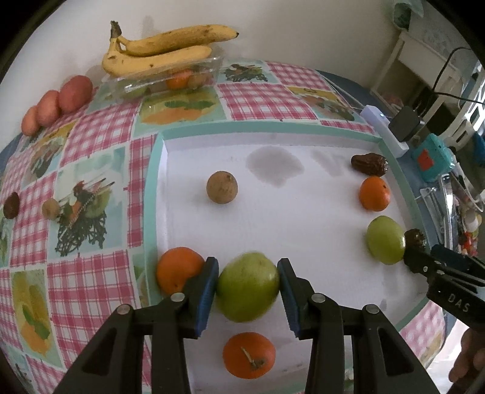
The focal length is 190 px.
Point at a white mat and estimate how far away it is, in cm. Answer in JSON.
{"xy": [272, 218], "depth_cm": 15.9}
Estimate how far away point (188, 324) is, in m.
0.06
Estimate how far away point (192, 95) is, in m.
0.22
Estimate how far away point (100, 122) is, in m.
0.18
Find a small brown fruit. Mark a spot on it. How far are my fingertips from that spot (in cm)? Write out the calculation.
Where the fingertips would meet: pixel (245, 261), depth ≈ 13.1 cm
Small brown fruit: pixel (222, 187), depth ≈ 14.0 cm
Ahead = object depth − fingertip depth = 14.0 − 13.1 = 0.9 cm
Right of the fingertips ≈ -1.8 cm
Down from the fingertips ≈ -5.4 cm
Distance = √(ahead² + right² + down²) = √(0.9² + (-1.8)² + (-5.4)²) = 5.8 cm
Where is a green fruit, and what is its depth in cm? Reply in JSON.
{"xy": [248, 287], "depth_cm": 9.2}
